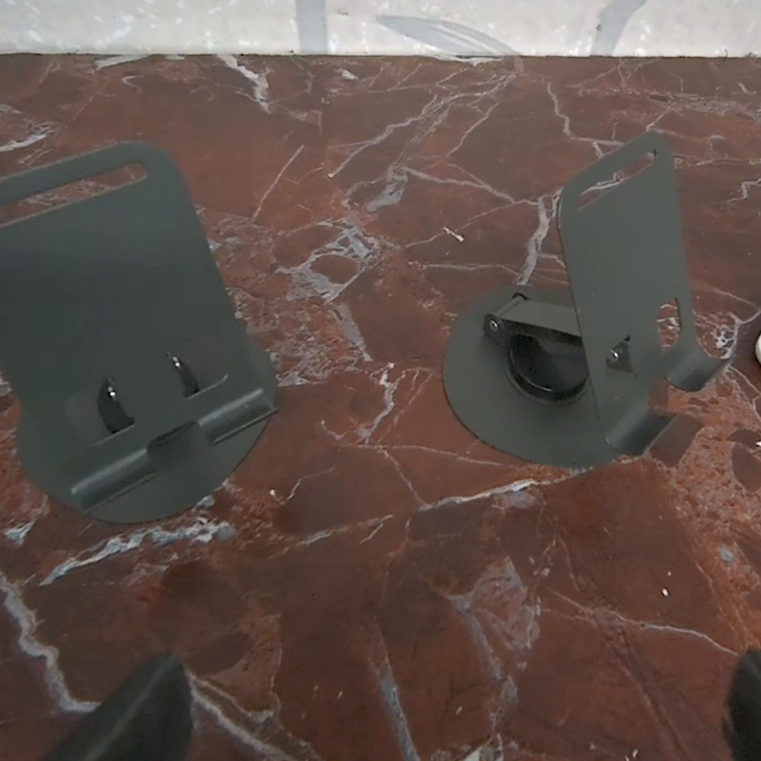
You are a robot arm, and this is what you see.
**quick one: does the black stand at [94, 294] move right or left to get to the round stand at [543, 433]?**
right

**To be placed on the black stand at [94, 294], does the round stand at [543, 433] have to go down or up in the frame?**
up

